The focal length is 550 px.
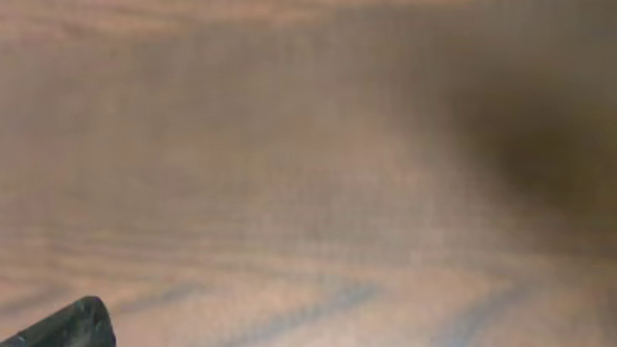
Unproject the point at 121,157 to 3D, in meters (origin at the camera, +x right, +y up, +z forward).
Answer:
(-0.122, 0.011, 0.377)

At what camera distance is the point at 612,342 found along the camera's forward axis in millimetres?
270

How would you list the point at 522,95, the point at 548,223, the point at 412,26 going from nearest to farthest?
the point at 548,223, the point at 522,95, the point at 412,26

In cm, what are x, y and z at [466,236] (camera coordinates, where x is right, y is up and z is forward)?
(9.0, -3.6, 30.4)

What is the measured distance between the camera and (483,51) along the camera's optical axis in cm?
33.0

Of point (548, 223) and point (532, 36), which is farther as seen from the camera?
point (532, 36)

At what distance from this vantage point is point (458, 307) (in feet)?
0.97

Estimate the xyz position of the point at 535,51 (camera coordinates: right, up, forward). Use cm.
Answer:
(14.1, 7.5, 32.1)

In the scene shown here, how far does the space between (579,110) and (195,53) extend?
25.4 centimetres

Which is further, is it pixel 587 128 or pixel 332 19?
pixel 332 19

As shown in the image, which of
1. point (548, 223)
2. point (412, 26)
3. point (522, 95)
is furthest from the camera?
point (412, 26)

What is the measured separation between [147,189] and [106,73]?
3.75 inches

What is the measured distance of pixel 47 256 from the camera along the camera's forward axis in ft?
1.22

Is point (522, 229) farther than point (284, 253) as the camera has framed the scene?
No

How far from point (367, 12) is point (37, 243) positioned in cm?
26.2

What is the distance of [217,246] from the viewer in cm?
34.2

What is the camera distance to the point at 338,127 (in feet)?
1.12

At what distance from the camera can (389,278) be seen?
0.31 m

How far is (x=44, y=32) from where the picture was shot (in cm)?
42.3

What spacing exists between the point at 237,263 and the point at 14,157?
0.18 m

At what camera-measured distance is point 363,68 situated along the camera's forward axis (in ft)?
1.14

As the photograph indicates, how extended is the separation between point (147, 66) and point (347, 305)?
215 millimetres

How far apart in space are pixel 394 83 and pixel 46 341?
28.3 centimetres
